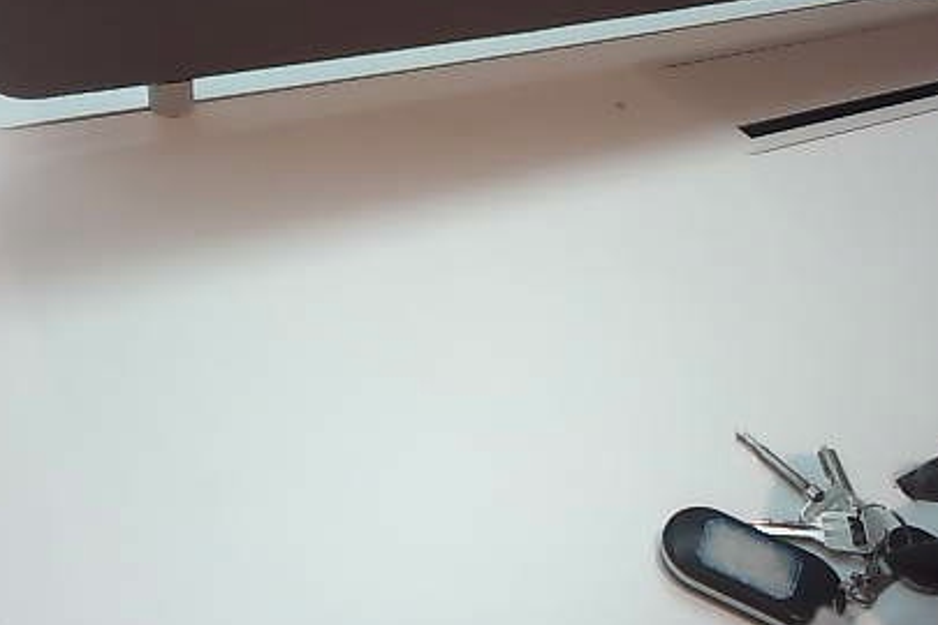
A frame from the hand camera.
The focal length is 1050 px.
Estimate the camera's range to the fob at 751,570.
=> 38.7 cm
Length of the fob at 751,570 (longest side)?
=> 6.3 cm
